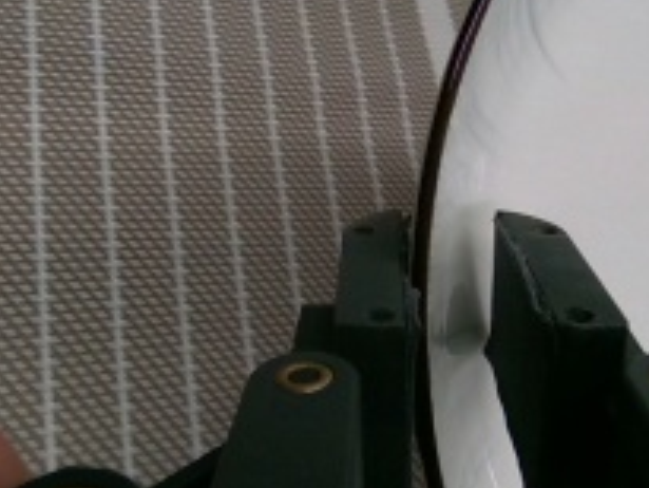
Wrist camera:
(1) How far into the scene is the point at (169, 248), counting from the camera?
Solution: 147 mm.
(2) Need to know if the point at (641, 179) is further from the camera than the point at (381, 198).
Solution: No.
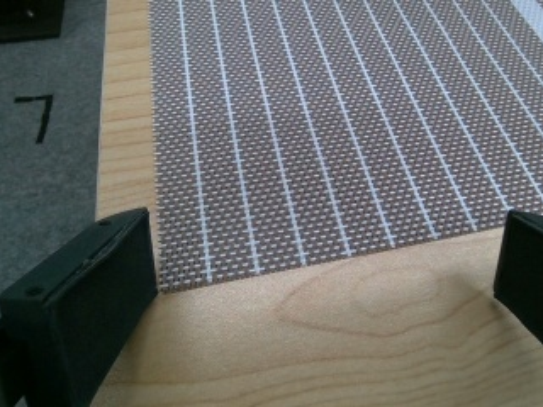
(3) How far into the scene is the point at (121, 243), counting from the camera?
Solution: 75 mm.
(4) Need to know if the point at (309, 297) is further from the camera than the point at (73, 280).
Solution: Yes.
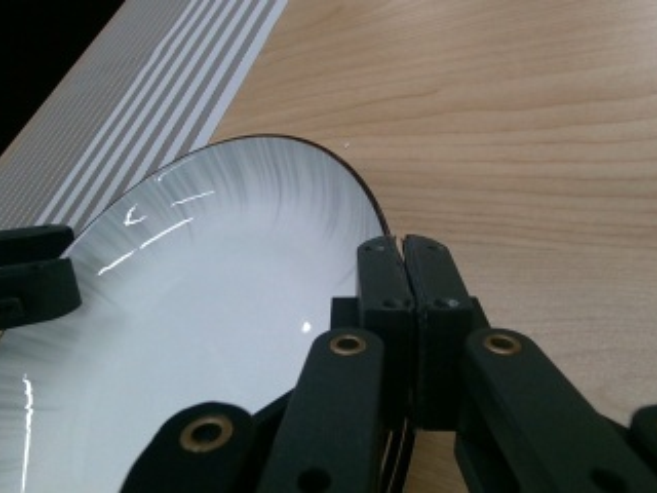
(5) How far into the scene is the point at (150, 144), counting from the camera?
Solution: 329 mm.
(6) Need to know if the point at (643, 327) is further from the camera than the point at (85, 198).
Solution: No.
